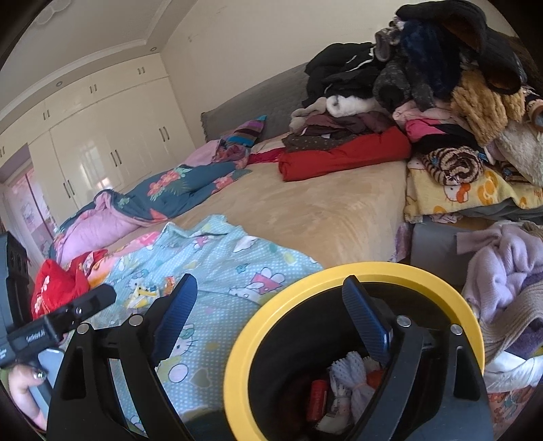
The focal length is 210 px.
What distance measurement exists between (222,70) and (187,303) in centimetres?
249.0

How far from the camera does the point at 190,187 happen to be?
3.272 feet

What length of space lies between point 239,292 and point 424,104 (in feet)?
2.30

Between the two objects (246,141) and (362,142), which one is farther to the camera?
(246,141)

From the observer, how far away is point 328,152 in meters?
0.70

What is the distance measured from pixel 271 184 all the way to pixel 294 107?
0.87 metres

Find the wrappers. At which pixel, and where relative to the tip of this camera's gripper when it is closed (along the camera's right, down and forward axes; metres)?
(146, 293), offset (-0.255, 0.109, 0.226)

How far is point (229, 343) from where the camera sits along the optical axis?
24.9cm

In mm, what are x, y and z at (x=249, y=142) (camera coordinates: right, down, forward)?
(-160, -639, 1561)

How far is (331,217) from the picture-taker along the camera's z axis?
1.475 feet

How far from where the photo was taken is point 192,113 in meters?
2.56

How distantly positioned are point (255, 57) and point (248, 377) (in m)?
2.17

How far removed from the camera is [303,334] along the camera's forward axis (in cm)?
24.8

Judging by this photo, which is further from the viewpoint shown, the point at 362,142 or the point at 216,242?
the point at 362,142

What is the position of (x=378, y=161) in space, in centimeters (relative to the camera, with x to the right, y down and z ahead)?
(37.2, -21.1, 62.6)

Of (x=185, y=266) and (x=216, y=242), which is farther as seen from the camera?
(x=216, y=242)

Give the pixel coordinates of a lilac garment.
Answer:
[502,271]

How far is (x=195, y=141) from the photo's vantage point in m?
2.90

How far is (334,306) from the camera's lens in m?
0.26
